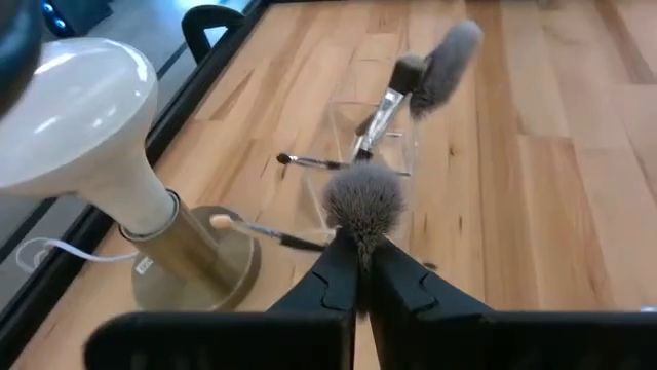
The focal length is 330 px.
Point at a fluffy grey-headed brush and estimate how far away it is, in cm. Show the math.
Location: (448, 60)
Endpoints: (425, 61), (460, 79)
Size in the image = √((460 − 425)² + (79 − 61)²) = 39 px
Physical size ≈ 2.3 cm
Depth = focal length × physical size ÷ size in the image = 330 × 2.3 ÷ 39 = 19.5 cm
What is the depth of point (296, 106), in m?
0.378
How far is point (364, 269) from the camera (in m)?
0.090
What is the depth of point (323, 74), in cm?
40.9
